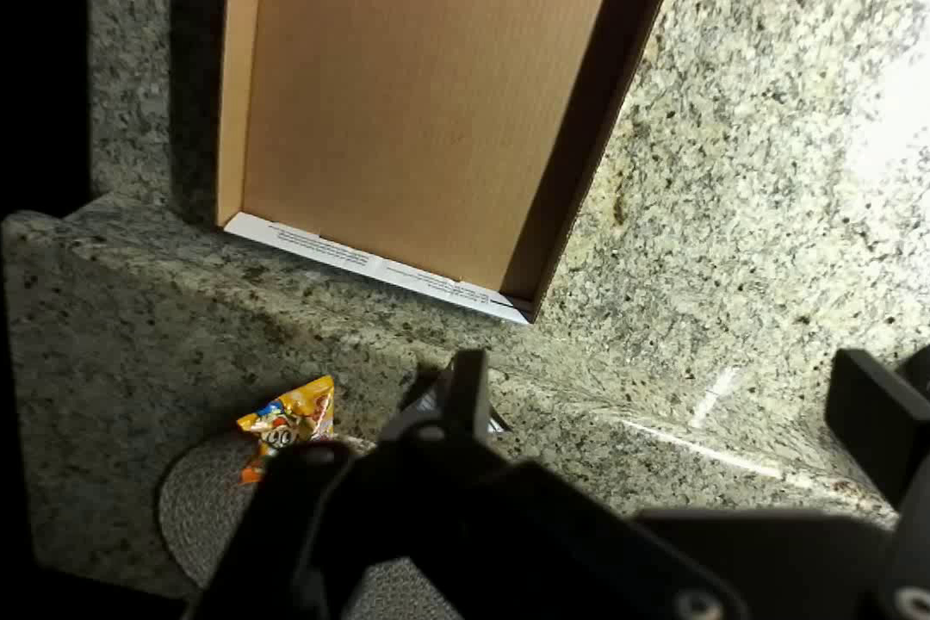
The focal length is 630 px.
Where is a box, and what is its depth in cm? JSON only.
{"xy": [420, 110], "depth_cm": 58.1}
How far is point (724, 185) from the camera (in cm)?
61.1
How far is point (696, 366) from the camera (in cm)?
72.4
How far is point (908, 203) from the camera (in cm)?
61.5
